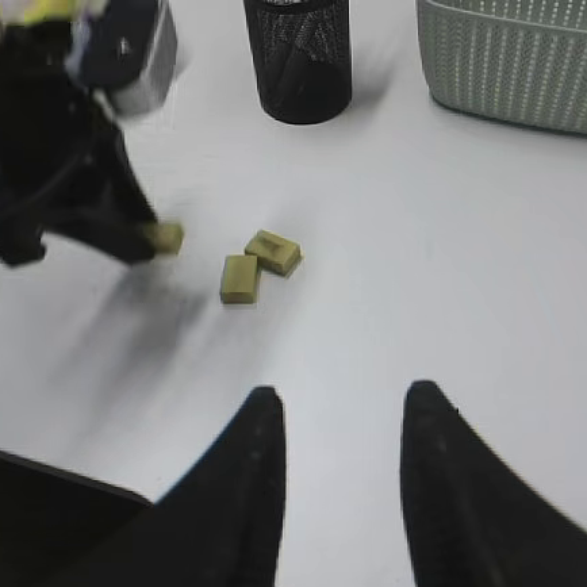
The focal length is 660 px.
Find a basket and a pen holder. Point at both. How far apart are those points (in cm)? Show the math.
Basket: pixel (552, 69), depth: about 43.9 cm
Pen holder: pixel (302, 61), depth: about 47.0 cm
Difference in the image plane: about 16.8 cm
Depth difference = 47.0 - 43.9 = 3.1 cm
Total distance = sqrt(difference in the image plane^2 + depth difference^2) = sqrt(16.8^2 + 3.1^2) = 17.1 cm
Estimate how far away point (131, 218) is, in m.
0.352
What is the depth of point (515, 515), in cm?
7.8
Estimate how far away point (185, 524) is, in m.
0.076
